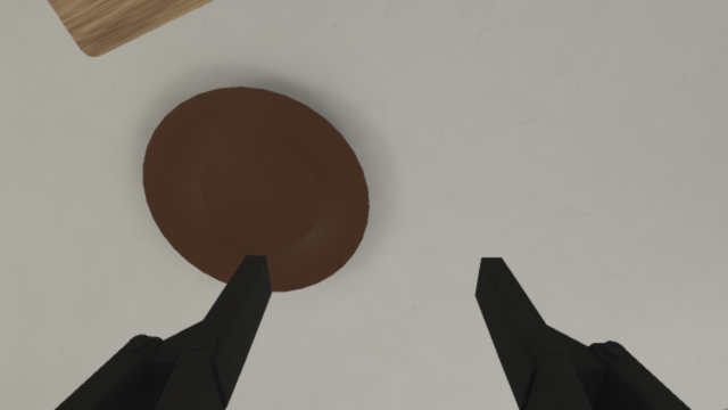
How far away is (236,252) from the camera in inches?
10.72

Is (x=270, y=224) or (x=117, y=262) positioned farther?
(x=117, y=262)

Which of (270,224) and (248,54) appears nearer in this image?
(248,54)

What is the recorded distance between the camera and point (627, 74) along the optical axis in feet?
0.706

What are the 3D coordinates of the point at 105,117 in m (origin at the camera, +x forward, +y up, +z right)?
(0.237, 0.058, -0.174)

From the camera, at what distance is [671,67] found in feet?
0.698

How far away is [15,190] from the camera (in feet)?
0.866

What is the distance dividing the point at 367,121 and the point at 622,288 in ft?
0.810

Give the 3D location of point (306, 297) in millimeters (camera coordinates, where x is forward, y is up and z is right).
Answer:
(301, -79, -49)

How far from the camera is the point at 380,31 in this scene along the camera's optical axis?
20.9 centimetres

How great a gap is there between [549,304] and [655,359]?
12.5cm

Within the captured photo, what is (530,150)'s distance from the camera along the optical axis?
238mm

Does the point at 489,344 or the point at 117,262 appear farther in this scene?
the point at 489,344

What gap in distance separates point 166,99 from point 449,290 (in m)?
0.252

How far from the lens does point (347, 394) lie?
0.355 m

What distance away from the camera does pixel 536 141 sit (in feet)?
0.772

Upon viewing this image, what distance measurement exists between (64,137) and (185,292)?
0.145 meters

